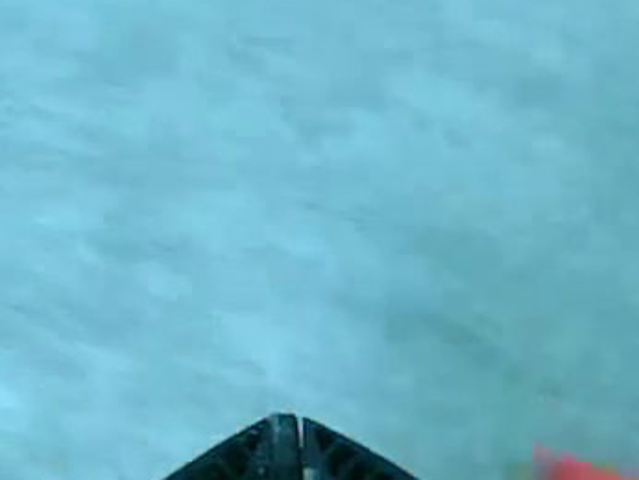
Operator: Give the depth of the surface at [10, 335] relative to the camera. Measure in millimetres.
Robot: about 150 millimetres
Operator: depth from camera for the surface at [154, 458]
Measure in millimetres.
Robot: about 155 millimetres
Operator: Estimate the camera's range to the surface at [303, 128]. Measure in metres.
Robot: about 0.153 metres
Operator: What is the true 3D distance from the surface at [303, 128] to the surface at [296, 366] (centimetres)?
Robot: about 4.4 centimetres
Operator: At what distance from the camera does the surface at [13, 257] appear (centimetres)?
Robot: about 14.9 centimetres
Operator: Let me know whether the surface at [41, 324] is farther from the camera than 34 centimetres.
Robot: no
